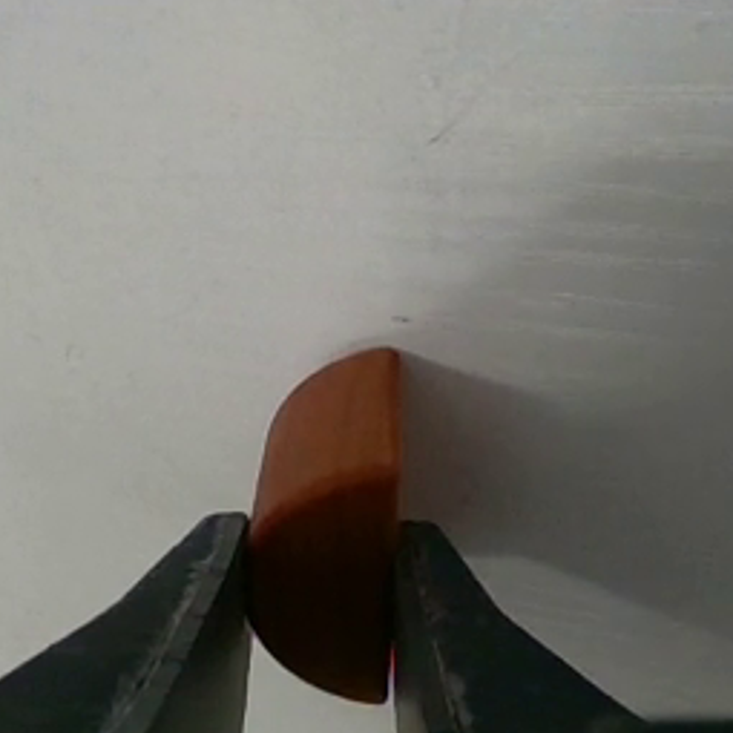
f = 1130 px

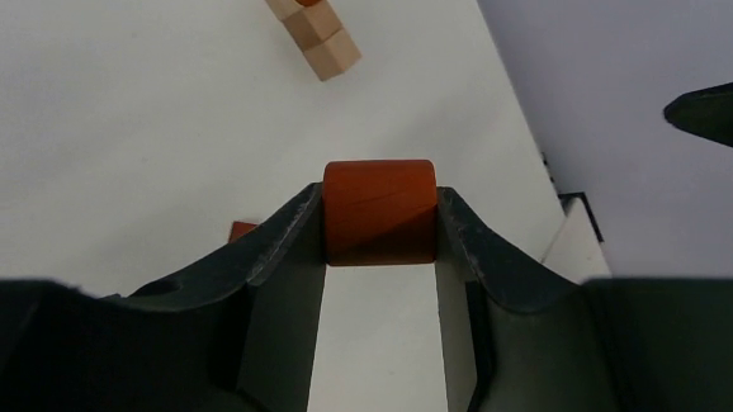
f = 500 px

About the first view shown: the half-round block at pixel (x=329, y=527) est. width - 1.8 centimetres
